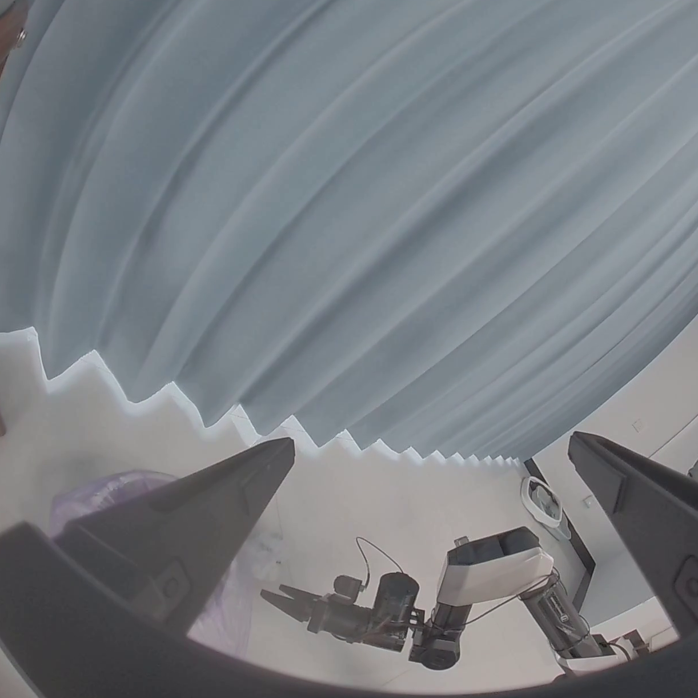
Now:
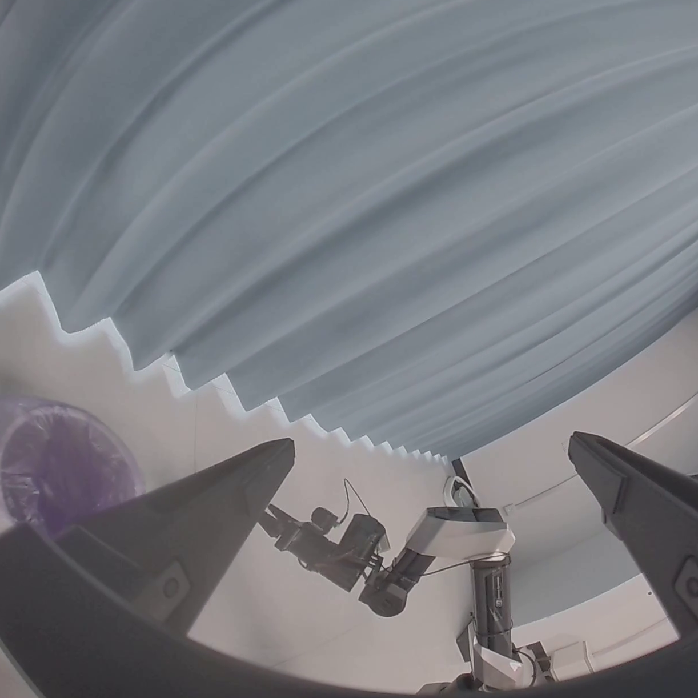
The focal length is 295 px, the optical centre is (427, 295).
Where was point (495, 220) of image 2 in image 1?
[527, 217]
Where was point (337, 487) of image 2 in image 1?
[417, 506]
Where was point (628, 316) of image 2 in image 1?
[676, 282]
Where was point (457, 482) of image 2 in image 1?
[533, 482]
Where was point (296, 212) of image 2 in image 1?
[337, 250]
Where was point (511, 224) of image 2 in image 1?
[544, 217]
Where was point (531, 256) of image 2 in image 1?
[570, 244]
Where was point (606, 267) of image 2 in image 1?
[645, 238]
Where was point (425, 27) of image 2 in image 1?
[420, 47]
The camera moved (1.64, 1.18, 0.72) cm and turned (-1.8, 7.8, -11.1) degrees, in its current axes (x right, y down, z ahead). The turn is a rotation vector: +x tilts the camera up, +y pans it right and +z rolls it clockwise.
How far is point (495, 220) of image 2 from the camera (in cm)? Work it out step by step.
Match in image 1: (527, 217)
Lens distortion: small
Without the rotation = (527, 217) rotated by (1.8, -7.8, 11.1) degrees = (498, 227)
Parallax in y = 227 - 220 = 7 px, too small to triangulate
Depth ≈ 68.6 cm
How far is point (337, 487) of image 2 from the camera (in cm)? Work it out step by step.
Match in image 1: (417, 506)
Lens distortion: too large to triangulate
Depth ≈ 99.6 cm
